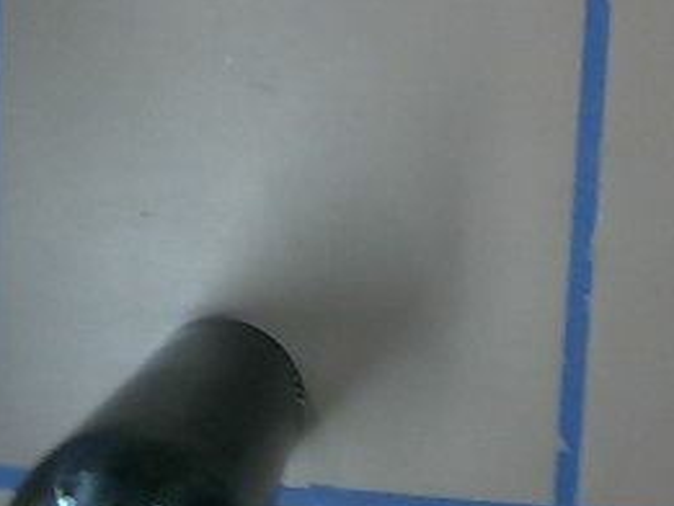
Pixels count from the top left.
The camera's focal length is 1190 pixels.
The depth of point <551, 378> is 0.478 meters.
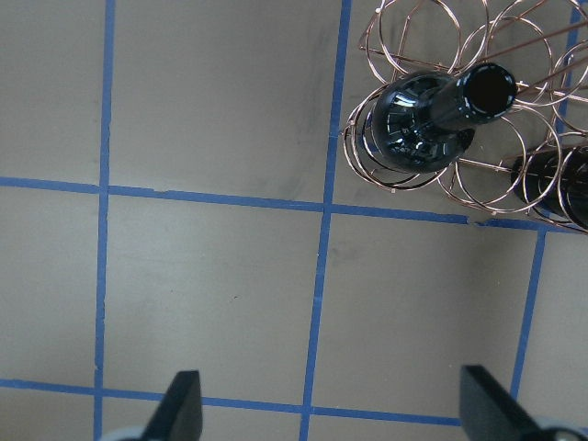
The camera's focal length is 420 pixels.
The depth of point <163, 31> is 0.440 meters.
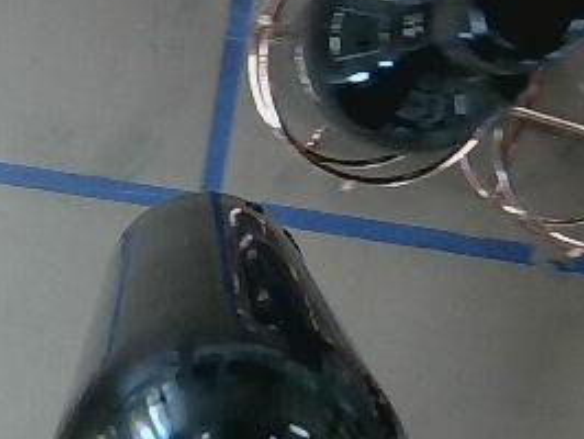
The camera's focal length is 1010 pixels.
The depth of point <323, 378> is 0.186 meters.
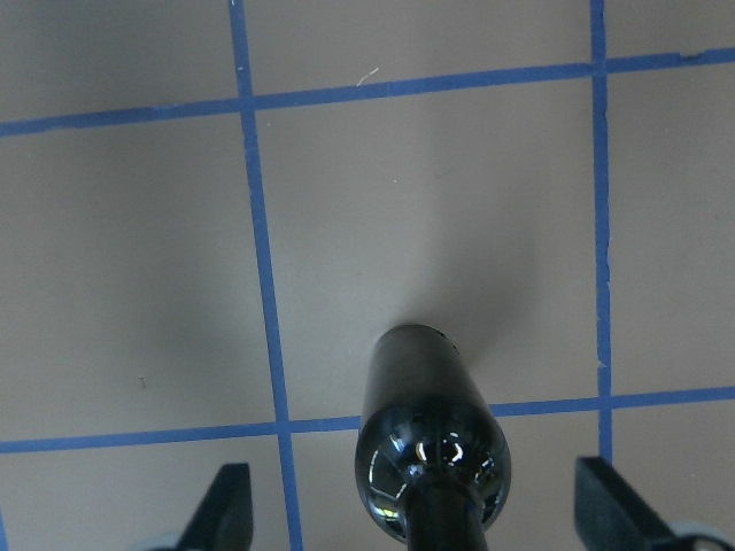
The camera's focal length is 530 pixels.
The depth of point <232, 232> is 0.382 meters.
